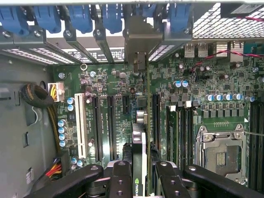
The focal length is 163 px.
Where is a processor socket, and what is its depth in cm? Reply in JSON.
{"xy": [221, 157], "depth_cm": 23.5}
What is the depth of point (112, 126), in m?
0.225
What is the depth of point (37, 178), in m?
0.179
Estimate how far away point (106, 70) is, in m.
0.220
